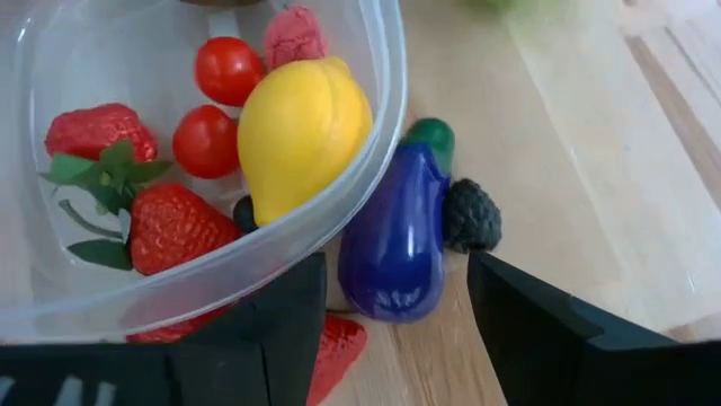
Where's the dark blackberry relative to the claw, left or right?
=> right
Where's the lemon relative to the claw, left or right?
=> left
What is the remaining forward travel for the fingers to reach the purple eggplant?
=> about 0.7 centimeters
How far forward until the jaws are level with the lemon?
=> about 1.0 centimeters
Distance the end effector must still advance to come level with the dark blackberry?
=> about 1.5 centimeters
